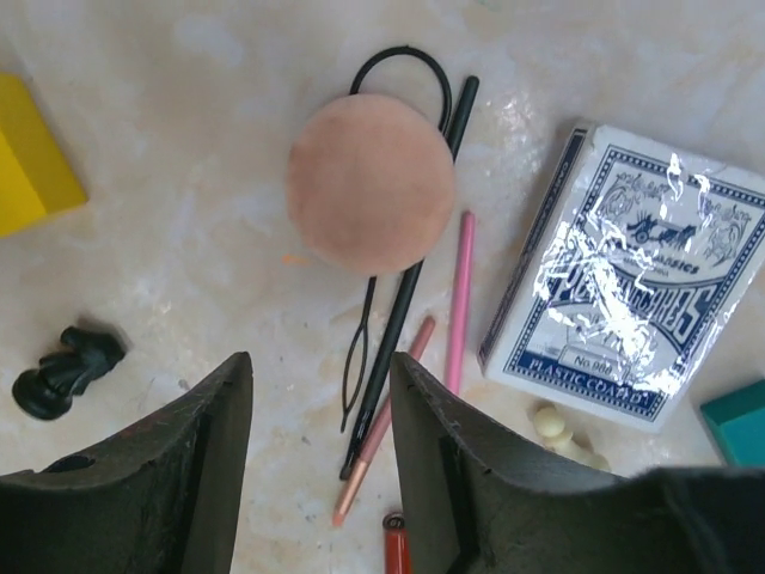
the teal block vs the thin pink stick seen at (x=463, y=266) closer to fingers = the thin pink stick
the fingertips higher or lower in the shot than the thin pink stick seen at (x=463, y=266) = lower
